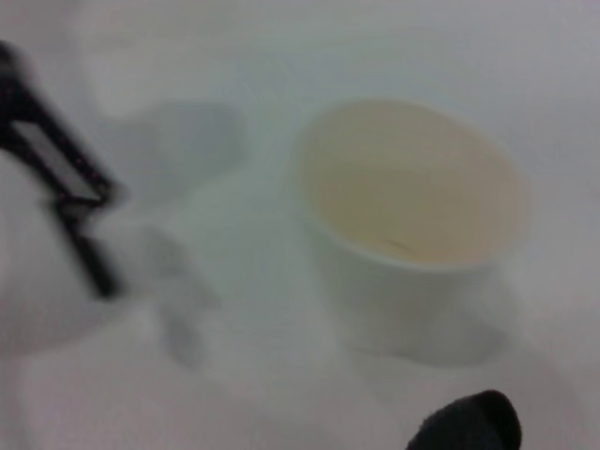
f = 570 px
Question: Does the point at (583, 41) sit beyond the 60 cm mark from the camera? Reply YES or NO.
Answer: NO.

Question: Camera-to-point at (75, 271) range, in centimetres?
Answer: 26.2

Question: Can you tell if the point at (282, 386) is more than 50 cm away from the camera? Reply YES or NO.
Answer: NO.

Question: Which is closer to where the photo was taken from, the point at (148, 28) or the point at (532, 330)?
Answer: point at (532, 330)

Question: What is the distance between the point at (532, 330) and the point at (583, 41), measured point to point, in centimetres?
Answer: 23.0

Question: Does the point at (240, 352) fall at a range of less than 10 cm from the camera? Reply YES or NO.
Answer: NO.

